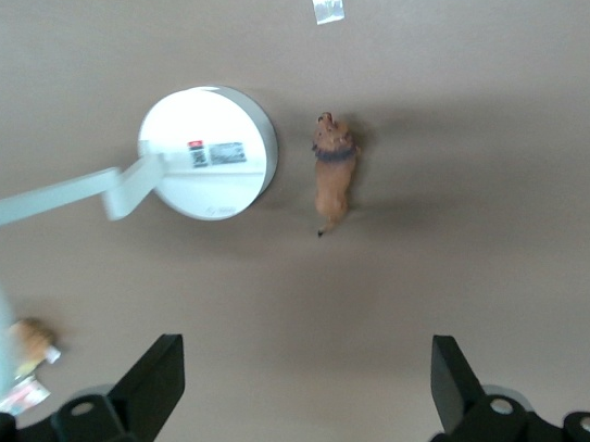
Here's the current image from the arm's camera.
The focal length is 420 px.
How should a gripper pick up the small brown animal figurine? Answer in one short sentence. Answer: Grip it gently across the middle of its body, avoiding the thin tail.
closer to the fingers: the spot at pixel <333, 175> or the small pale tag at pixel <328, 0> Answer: spot at pixel <333, 175>
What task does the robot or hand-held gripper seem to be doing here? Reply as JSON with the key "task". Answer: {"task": "reaching toward small objects on a flat surface, possibly to pick one up"}
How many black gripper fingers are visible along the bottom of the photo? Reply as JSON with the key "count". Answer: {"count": 2}
